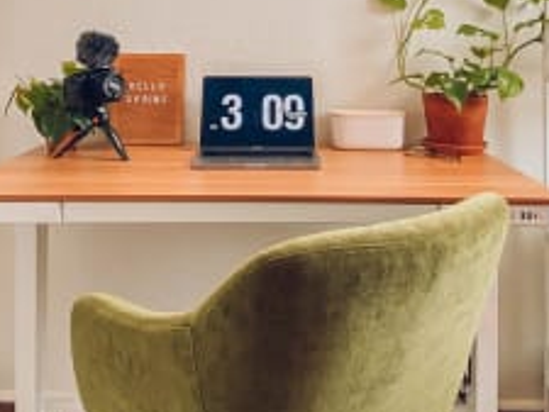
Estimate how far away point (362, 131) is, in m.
2.637
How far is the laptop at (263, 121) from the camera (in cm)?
256.6
